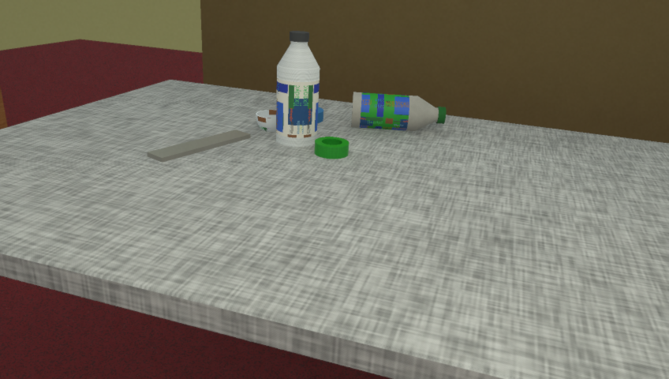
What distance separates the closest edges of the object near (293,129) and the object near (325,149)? 2.1 centimetres
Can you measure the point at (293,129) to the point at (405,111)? 21.5 centimetres
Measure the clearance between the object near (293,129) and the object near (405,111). 8.3 centimetres
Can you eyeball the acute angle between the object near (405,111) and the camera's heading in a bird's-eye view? 89 degrees
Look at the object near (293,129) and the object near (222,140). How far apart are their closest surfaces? 4.2 centimetres
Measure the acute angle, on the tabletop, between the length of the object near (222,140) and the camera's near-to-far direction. 36 degrees
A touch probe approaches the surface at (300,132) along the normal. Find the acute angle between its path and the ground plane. 0 degrees
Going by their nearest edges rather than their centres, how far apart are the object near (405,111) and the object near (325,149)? 10.7 centimetres
